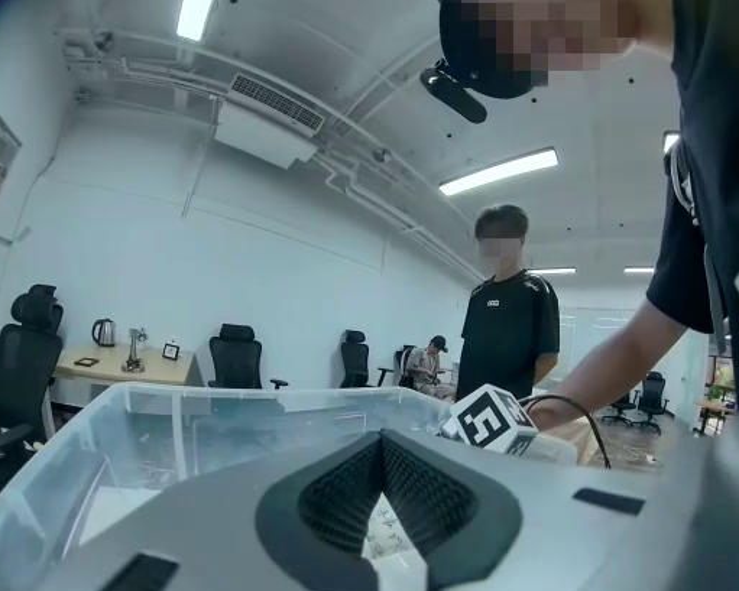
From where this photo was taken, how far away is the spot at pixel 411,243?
3.83 metres

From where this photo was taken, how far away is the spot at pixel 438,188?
2.41 metres

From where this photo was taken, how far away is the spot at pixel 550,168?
2.32 metres

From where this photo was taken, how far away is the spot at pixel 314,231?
2.71 metres

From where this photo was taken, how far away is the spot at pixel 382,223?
3.43 metres

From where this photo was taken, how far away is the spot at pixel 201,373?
1.80 metres

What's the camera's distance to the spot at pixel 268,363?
2.23 metres

